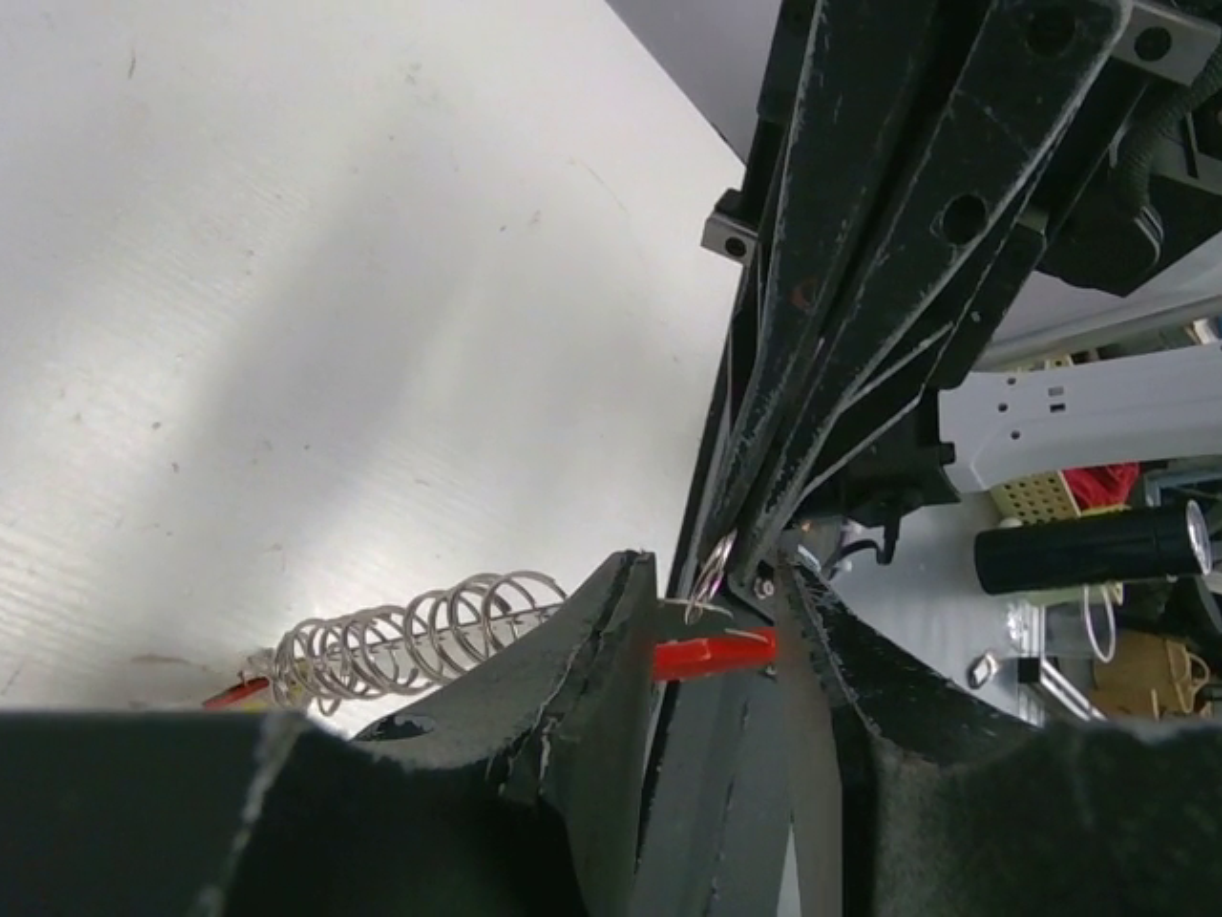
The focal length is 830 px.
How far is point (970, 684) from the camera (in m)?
0.793
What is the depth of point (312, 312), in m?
0.361
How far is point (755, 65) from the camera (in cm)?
60.5
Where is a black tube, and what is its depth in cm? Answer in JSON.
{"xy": [1123, 545], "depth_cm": 76.8}
